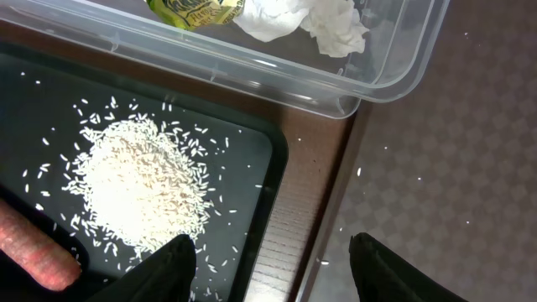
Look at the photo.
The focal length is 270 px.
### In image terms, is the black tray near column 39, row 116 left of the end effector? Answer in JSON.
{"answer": true}

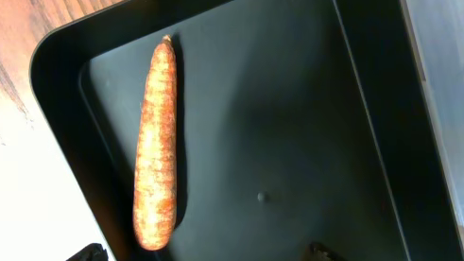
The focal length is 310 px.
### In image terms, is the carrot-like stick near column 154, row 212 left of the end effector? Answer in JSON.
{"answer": true}

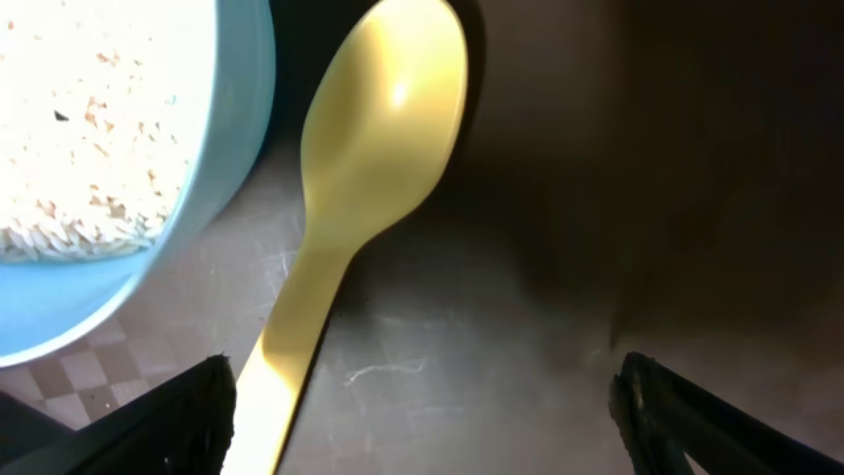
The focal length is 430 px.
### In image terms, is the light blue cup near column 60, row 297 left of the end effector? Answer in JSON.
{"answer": true}

